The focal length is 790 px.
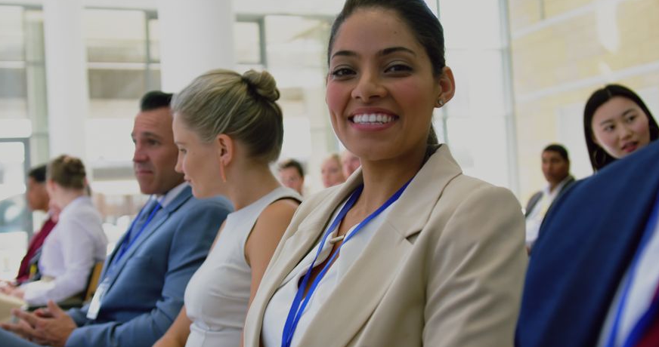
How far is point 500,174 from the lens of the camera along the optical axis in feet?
52.6

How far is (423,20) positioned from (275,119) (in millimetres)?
875

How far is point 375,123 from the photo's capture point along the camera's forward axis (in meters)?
1.80

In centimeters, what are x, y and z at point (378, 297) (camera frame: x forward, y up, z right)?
(156, -25, 10)

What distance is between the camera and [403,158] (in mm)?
1855

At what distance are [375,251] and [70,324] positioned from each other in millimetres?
1875

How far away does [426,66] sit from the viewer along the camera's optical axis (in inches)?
70.9

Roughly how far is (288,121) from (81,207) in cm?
1064

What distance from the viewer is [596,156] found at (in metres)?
3.47

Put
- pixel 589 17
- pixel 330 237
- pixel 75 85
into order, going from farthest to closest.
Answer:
pixel 589 17
pixel 75 85
pixel 330 237

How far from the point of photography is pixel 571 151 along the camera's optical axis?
1439 centimetres

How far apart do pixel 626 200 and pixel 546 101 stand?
48.4ft

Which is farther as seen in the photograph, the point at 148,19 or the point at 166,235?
the point at 148,19

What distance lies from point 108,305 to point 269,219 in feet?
3.10

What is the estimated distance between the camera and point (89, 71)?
14308mm

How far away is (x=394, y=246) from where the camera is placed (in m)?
1.63

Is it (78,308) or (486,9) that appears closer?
(78,308)

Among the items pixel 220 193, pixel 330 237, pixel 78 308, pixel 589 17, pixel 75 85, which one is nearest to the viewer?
pixel 330 237

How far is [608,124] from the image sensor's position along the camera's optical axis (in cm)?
338

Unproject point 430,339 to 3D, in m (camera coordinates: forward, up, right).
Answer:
(1.47, -0.31, 0.19)

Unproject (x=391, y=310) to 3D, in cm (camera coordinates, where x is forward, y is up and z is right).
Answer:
(150, -26, 12)

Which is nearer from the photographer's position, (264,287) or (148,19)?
(264,287)

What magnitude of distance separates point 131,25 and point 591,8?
323 inches
